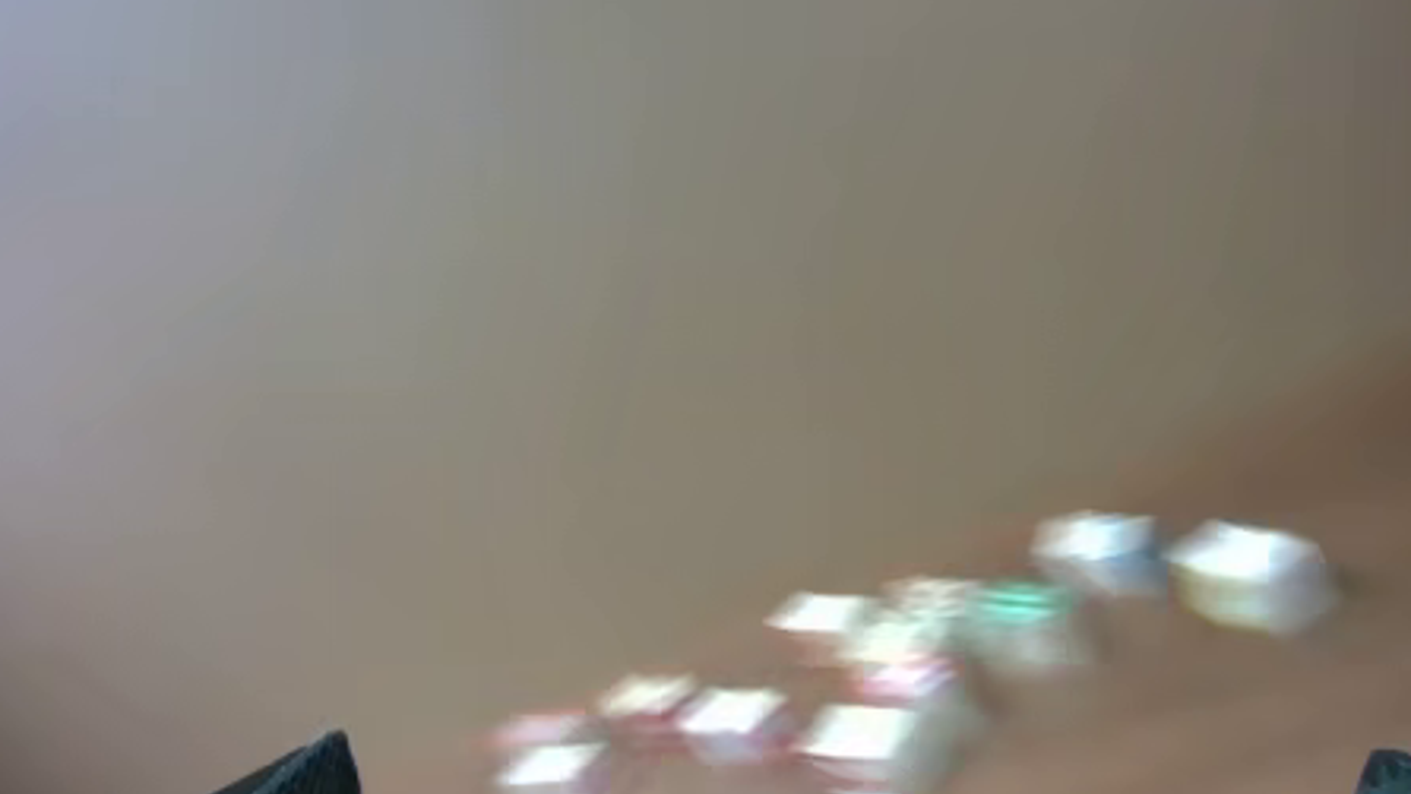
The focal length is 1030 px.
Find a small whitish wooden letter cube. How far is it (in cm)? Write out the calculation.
Position in the image: (1254, 570)
Endpoints: (1244, 628), (1261, 529)
Span in pixels = sqrt((1261 - 1244)^2 + (628 - 529)^2) = 100 px
Real span ≈ 4.3 cm
Depth = focal length * real span / span in pixels = 1030 * 4.3 / 100 = 44.3 cm
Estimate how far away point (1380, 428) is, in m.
0.515
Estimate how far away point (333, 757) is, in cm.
9.2
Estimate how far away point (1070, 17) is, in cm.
54.1
